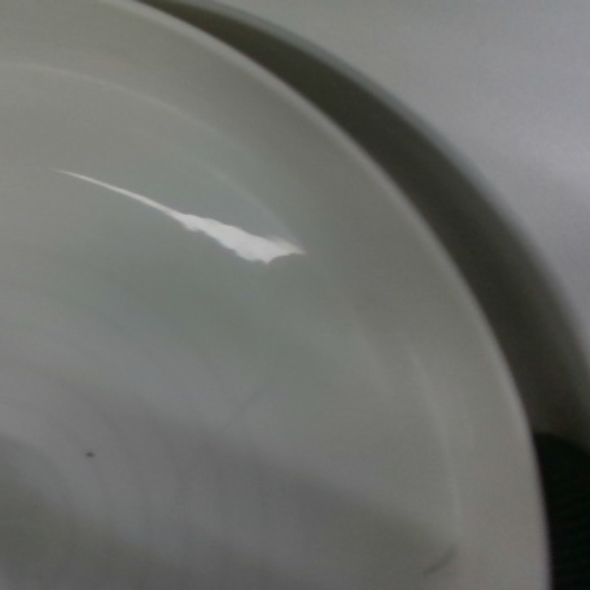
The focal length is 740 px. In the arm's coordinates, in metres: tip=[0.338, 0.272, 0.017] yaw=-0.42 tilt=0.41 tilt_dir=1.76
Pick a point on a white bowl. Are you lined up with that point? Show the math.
White bowl: pixel (94, 328)
Spot straight below the gripper: (260, 474)
Offset right in the picture ≈ -0.029 m
Offset up in the picture ≈ 0.026 m
Picture right, in the arm's axes = (cos(yaw), sin(yaw)) = (cos(-0.42), sin(-0.42)) = (0.913, -0.408)
Picture up, in the arm's axes = (-sin(yaw), cos(yaw)) = (0.408, 0.913)
Move = offset right * picture right + offset up * picture up = -0.029 * (0.913, -0.408) + 0.026 * (0.408, 0.913) = (-0.016, 0.036) m
Target = tip + move = (0.338, 0.272) + (-0.016, 0.036) = (0.322, 0.308) m
Distance to move = sqrt((-0.016)^2 + 0.036^2) = 0.039 m
Lined up (within 0.02 m)? 0.039 >= 0.02, so no
